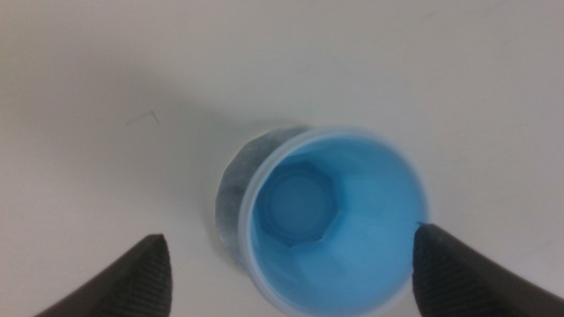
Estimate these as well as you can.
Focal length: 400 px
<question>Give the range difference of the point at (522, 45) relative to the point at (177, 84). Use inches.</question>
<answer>1.4 inches</answer>
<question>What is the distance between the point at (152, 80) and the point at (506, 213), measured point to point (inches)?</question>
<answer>9.0 inches</answer>
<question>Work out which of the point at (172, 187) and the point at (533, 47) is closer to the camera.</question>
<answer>the point at (172, 187)</answer>
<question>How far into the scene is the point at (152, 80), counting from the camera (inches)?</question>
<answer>8.7 inches</answer>
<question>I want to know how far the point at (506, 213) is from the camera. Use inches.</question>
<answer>9.9 inches</answer>
